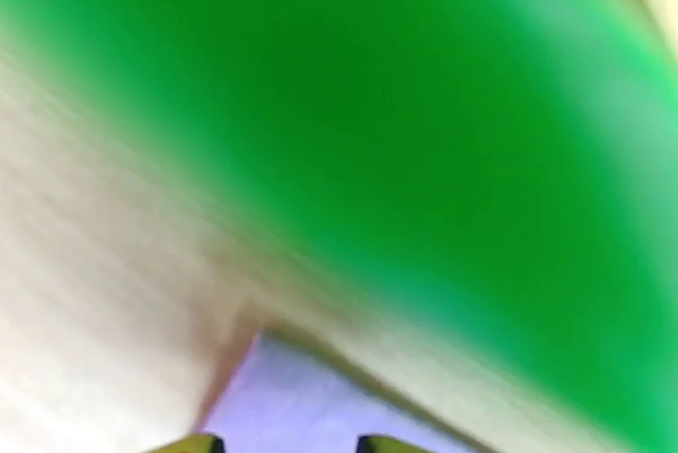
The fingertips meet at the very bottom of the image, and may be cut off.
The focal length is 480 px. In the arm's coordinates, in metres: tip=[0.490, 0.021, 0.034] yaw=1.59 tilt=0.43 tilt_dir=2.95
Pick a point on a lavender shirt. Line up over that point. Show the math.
Lavender shirt: at (315, 394)
Going straight down, the gripper lands at: (287, 409)
Gap right in the picture ≈ 0.007 m
Gap up in the picture ≈ 0.004 m
Picture right, in the arm's axes = (cos(yaw), sin(yaw)) = (cos(1.59), sin(1.59)) = (-0.019, 1.000)
Picture up, in the arm's axes = (-sin(yaw), cos(yaw)) = (-1.000, -0.019)
Move = gap right * picture right + gap up * picture up = 0.007 * (-0.019, 1.000) + 0.004 * (-1.000, -0.019) = (-0.004, 0.007) m
Target = tip + move = (0.490, 0.021) + (-0.004, 0.007) = (0.486, 0.028) m
Distance to move = sqrt((-0.004)^2 + 0.007^2) = 0.008 m
Already lined up (within 0.02 m)? 0.008 < 0.02, so yes
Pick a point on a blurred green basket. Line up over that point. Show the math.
Blurred green basket: at (415, 116)
Going straight down, the gripper lands at: (287, 409)
Gap right in the picture ≈ 0.030 m
Gap up in the picture ≈ 0.071 m
Picture right, in the arm's axes = (cos(yaw), sin(yaw)) = (cos(1.59), sin(1.59)) = (-0.019, 1.000)
Picture up, in the arm's axes = (-sin(yaw), cos(yaw)) = (-1.000, -0.019)
Move = gap right * picture right + gap up * picture up = 0.030 * (-0.019, 1.000) + 0.071 * (-1.000, -0.019) = (-0.072, 0.029) m
Target = tip + move = (0.490, 0.021) + (-0.072, 0.029) = (0.418, 0.050) m
Distance to move = sqrt((-0.072)^2 + 0.029^2) = 0.078 m
Already lined up (within 0.02 m)? 0.078 >= 0.02, so no
